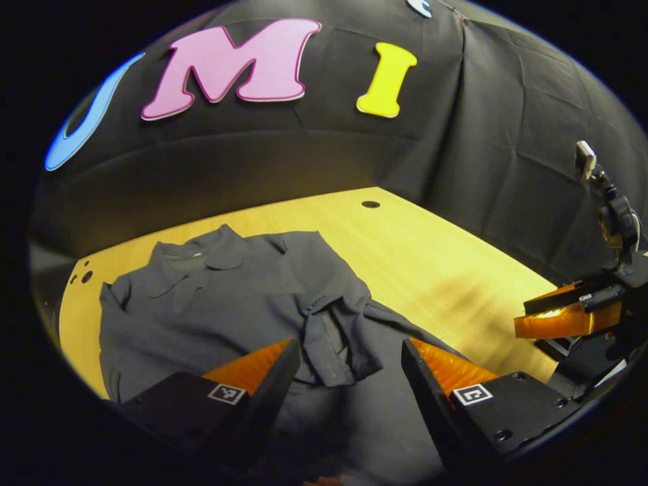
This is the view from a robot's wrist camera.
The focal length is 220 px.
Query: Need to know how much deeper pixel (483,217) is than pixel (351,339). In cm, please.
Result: 34.1
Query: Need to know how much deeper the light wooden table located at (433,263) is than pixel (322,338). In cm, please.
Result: 16.7
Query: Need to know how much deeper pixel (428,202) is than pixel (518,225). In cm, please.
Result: 27.6
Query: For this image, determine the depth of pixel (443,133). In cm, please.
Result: 57.8
